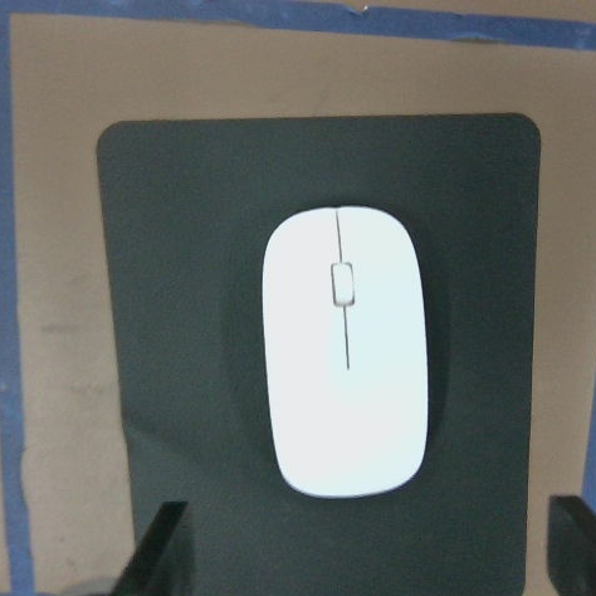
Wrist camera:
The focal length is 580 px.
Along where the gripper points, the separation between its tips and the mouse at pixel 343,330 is 1.9 inches.
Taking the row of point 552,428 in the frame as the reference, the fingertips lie below it.
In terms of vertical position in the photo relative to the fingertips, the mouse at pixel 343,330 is further up.
